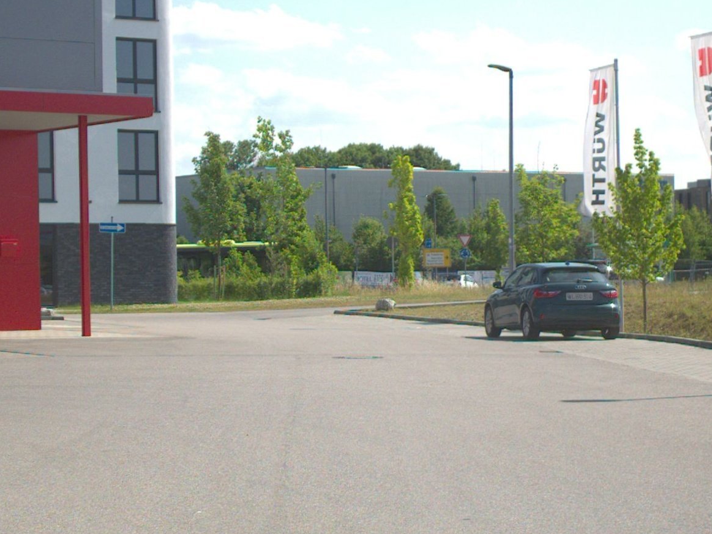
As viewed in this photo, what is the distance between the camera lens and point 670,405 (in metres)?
20.6

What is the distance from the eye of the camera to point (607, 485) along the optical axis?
1355 centimetres

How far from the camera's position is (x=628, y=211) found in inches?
2154

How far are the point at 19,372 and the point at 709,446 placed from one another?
40.5 ft

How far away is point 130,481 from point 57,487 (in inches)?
25.7

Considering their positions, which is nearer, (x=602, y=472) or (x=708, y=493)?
(x=708, y=493)

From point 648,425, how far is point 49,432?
518 centimetres

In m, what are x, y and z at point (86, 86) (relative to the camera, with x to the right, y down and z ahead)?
(-4.94, -3.28, 38.36)

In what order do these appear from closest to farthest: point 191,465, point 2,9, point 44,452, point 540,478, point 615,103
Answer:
point 540,478
point 191,465
point 44,452
point 2,9
point 615,103

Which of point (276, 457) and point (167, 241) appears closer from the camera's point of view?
point (276, 457)

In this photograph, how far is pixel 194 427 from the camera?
18.4m

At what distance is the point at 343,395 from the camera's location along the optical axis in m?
22.4

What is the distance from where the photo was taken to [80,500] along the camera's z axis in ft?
42.2

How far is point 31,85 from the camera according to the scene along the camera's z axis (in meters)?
37.6

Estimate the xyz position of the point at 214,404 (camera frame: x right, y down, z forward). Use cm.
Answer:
(-142, 137, 2111)

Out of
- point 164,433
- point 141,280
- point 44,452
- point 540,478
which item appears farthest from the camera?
point 141,280

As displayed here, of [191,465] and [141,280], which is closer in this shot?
[191,465]

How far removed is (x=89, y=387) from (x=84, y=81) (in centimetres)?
1513

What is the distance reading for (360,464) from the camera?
1508 cm

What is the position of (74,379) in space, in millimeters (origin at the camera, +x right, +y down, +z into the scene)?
(-3387, 1343, 25249)

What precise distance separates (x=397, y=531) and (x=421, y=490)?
1.91 meters

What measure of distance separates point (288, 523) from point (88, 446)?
201 inches

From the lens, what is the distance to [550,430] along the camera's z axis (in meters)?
17.7
